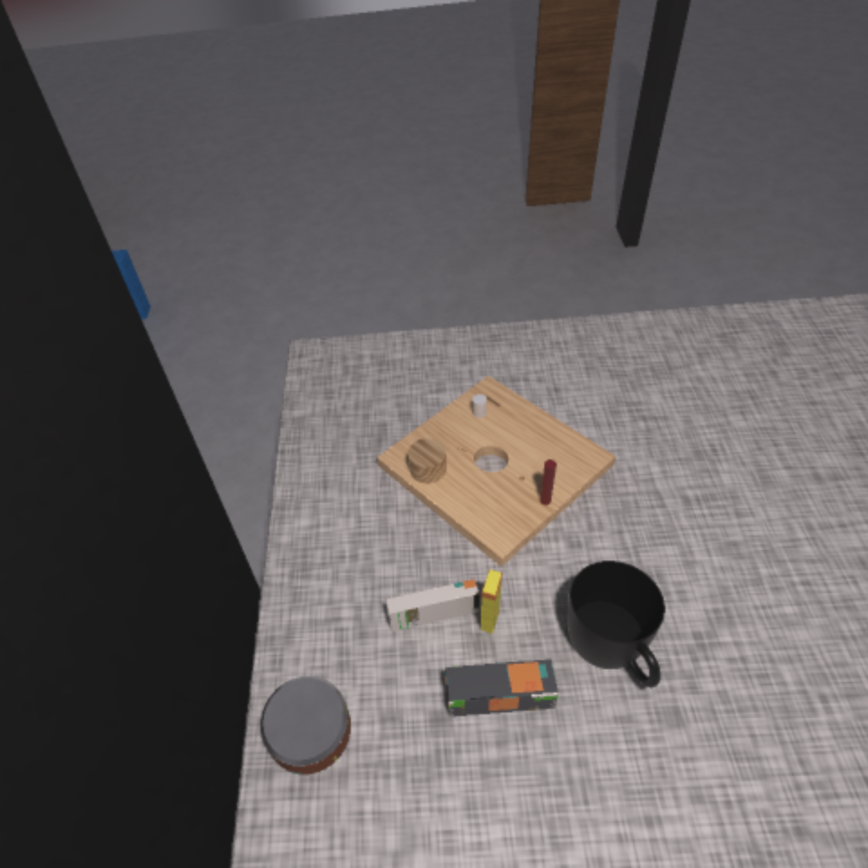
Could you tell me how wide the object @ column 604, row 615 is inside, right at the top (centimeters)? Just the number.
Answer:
8.5
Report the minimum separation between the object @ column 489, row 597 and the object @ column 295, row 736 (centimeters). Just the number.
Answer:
16.2
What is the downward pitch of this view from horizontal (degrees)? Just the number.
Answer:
48
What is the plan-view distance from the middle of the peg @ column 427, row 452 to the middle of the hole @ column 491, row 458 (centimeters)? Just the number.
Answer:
8.1
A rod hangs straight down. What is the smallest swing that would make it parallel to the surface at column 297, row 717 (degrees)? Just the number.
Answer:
90
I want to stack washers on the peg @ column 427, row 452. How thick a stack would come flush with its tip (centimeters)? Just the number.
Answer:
3.2
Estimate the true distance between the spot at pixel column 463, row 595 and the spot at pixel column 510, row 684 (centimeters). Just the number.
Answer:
10.1
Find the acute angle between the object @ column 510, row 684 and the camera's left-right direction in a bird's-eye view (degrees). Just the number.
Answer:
6
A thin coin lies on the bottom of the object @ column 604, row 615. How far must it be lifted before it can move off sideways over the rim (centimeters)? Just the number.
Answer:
7.1
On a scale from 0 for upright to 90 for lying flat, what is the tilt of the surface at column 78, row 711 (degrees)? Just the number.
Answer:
0
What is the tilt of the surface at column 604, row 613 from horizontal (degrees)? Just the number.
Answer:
0
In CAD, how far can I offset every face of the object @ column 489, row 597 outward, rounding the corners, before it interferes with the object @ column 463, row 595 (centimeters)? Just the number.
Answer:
0.8
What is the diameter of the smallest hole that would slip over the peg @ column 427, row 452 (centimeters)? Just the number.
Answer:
4.7
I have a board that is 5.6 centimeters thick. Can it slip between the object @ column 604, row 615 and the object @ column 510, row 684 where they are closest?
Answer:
no
